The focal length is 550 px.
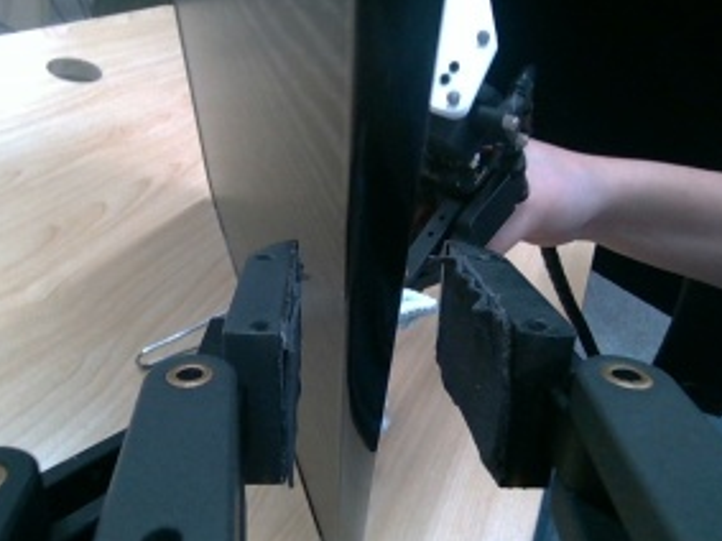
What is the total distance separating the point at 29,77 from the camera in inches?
18.72

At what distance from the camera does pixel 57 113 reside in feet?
1.471

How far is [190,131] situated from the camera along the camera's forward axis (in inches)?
19.64

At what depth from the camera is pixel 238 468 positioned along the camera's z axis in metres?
0.059

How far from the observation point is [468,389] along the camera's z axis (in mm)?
95

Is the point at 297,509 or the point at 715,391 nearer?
the point at 297,509

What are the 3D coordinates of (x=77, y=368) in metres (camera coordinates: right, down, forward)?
(-0.153, 0.053, 0.285)

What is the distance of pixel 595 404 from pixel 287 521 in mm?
234

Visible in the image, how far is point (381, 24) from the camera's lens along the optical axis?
70mm

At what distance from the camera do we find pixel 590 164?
0.331 metres

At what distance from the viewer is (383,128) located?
3.08 inches

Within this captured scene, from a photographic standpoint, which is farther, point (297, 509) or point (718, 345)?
point (718, 345)

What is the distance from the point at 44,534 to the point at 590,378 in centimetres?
6.7

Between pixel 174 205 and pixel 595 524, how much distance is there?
393 millimetres

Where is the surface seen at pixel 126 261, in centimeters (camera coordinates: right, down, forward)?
(-15.6, -0.6, 35.4)

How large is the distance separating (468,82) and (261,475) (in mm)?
189

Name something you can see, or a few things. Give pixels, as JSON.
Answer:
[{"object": "board", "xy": [287, 128]}, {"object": "small metal hook", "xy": [172, 345]}]

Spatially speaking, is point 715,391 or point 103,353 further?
point 715,391
